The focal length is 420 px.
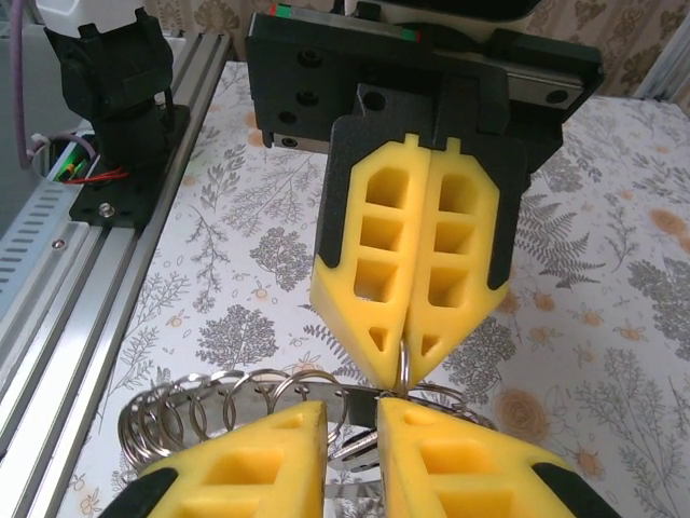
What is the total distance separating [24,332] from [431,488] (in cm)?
37.3

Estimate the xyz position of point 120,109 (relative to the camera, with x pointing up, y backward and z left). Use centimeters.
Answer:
(13.1, -36.6, 20.0)

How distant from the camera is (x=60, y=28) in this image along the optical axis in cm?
31.9

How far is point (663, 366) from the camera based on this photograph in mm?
358

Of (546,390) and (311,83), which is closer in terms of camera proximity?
(311,83)

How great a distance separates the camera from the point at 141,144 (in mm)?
416

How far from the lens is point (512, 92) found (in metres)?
0.125

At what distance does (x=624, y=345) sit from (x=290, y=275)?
30.3 centimetres

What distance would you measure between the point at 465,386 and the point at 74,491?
0.275 meters

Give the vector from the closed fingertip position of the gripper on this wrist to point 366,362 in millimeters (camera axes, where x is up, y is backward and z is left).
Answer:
(9, -16, -3)

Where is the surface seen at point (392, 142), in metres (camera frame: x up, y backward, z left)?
(0.029, -0.106, -0.011)

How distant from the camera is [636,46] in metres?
0.683

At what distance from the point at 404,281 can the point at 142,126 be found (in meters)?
0.389

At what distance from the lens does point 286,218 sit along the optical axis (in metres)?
0.424

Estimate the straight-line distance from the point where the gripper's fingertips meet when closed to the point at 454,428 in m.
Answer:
0.027

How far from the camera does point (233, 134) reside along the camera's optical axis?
50.5 centimetres

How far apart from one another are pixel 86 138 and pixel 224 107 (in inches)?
6.44

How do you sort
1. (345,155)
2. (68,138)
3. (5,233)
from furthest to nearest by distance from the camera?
(68,138) → (5,233) → (345,155)

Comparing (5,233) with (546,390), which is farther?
(5,233)

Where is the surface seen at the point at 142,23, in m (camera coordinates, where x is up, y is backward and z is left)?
(0.195, -0.346, 0.171)

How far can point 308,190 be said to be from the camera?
0.454 metres

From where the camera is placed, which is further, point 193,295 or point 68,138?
point 68,138

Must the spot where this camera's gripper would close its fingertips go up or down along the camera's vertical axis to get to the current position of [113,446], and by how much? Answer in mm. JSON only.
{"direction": "down", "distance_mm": 90}

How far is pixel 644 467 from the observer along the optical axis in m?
0.303

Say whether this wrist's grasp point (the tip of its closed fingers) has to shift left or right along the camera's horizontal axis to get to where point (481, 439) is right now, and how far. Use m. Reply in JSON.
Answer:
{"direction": "right", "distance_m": 0.021}

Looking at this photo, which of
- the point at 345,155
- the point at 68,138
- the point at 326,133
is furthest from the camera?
the point at 68,138

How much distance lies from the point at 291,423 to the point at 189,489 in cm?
2.4
